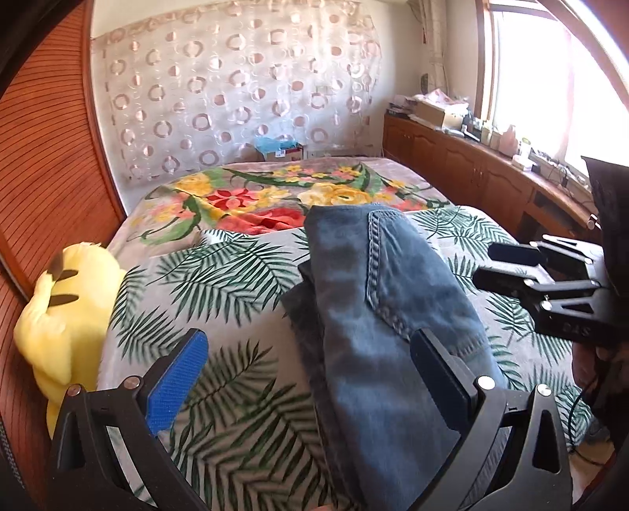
the palm-leaf bedspread at <220, 283> z distance from camera (centimeters): 27.0
dist the wooden cabinet at <491, 177> to the palm-leaf bedspread at <220, 283> (centimeters): 148.7
the point at <135, 90>–the floral blanket at <283, 196> distance (centimeters): 151.0
measured distance the point at <370, 372> to the point at <208, 249> (centimeters): 26.7
the point at <135, 90> camera distance (centimeters): 107.5
